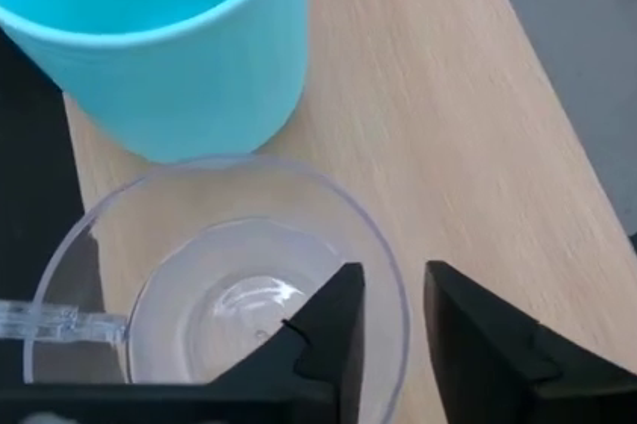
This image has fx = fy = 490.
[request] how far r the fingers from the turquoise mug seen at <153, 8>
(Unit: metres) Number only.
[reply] 0.142
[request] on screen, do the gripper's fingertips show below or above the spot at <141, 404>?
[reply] above
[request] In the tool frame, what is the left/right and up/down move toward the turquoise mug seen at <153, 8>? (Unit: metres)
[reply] 0.083 left / 0.058 up
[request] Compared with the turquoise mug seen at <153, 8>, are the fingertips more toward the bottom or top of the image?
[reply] bottom
